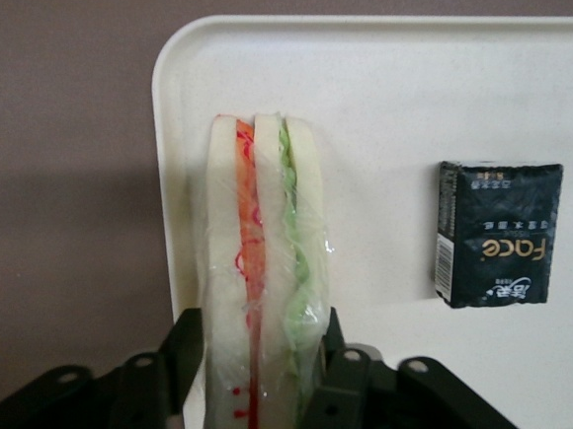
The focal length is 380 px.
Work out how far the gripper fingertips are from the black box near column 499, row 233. 0.115m.
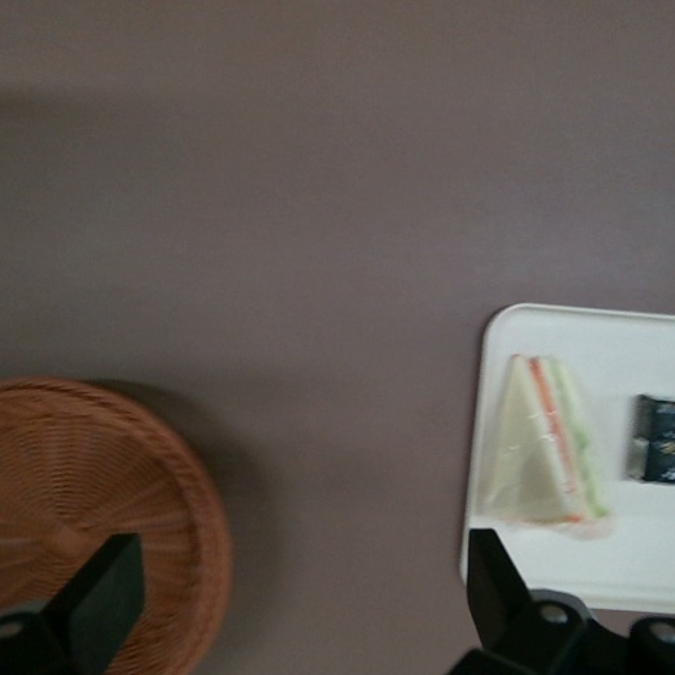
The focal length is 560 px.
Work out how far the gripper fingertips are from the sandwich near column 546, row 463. 0.369m.
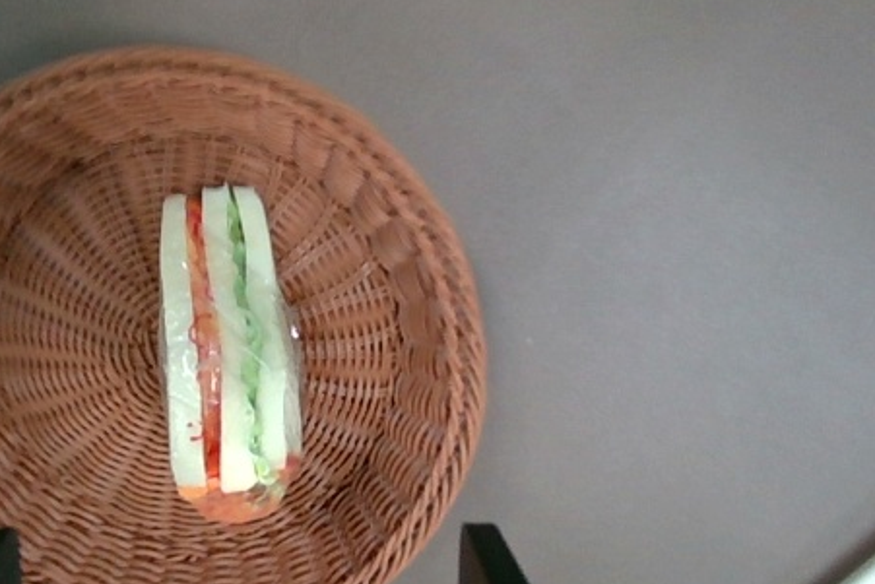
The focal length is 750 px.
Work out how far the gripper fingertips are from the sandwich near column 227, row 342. 0.148m.
